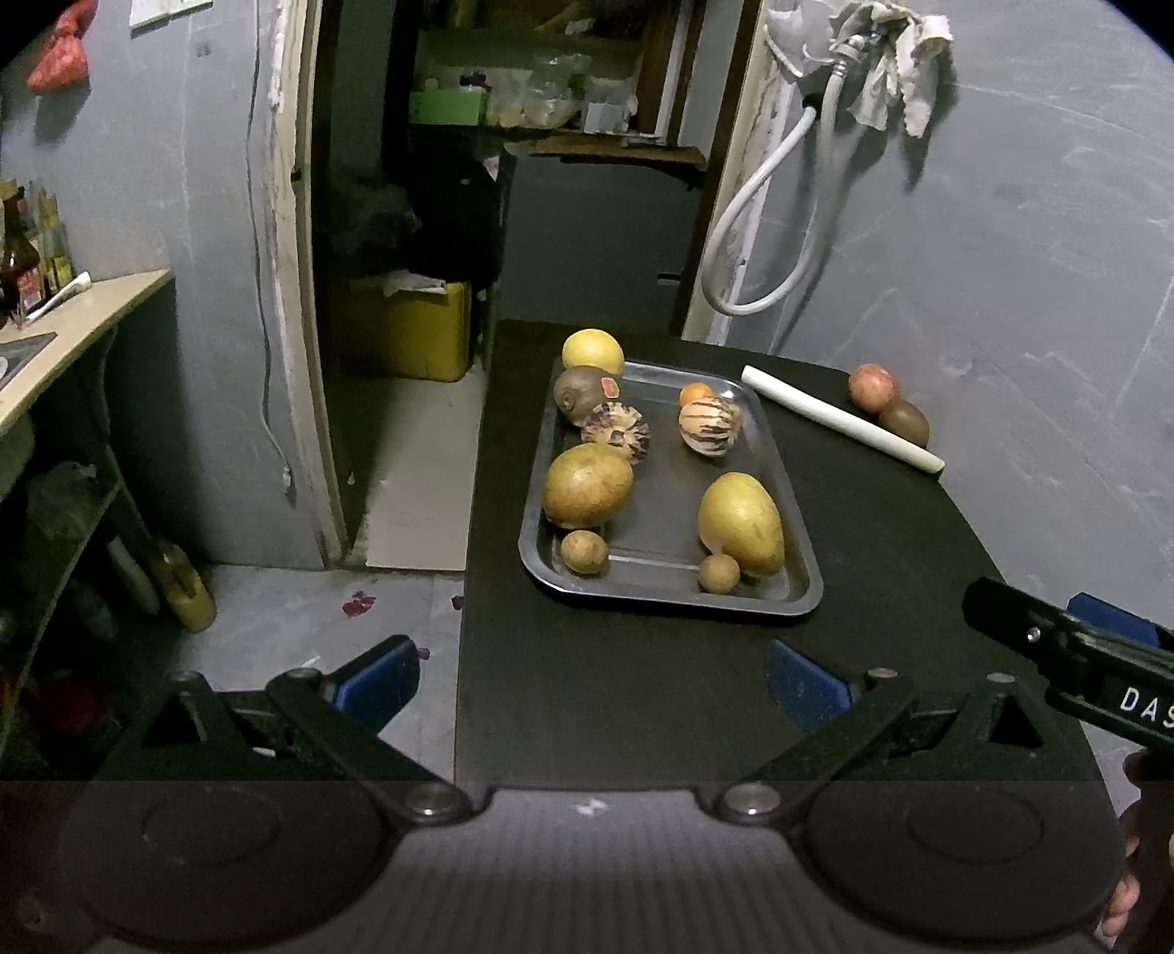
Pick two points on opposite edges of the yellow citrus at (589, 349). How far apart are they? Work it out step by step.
Actual size ≈ 5.6 cm
Opposite edges: (563, 346), (623, 354)
Apparent size = √((623 - 563)² + (354 - 346)²) = 61 px
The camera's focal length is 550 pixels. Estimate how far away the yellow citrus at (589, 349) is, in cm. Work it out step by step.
Distance = focal length · actual size / apparent size = 550 · 5.6 / 61 = 50.5 cm
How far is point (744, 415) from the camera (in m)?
0.513
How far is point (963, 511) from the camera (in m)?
0.480
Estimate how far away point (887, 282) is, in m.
0.595
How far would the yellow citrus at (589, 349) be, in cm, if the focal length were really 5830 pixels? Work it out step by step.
Distance = focal length · actual size / apparent size = 5830 · 5.6 / 61 = 535.2 cm
